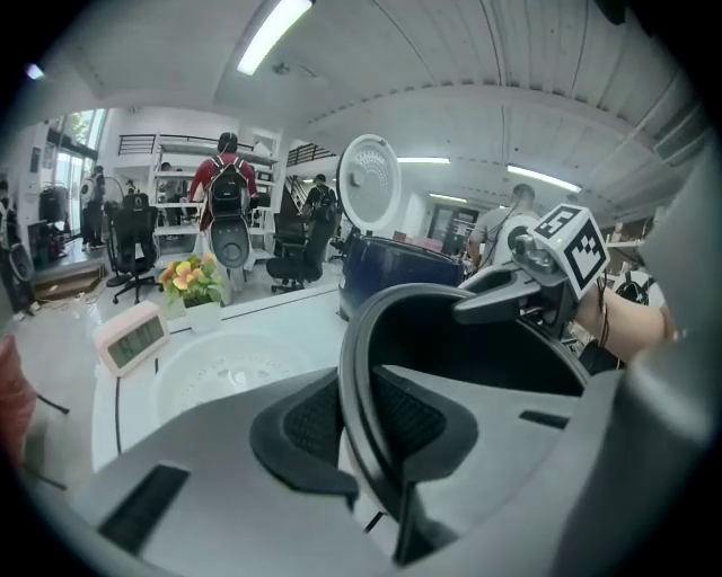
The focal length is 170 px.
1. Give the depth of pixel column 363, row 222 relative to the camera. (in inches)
17.8
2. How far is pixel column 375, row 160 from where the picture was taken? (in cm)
40.9
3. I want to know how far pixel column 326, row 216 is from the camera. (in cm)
164.5
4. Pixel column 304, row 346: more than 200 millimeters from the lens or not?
yes
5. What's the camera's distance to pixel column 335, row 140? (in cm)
322.3
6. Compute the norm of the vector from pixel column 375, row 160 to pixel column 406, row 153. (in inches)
161.5
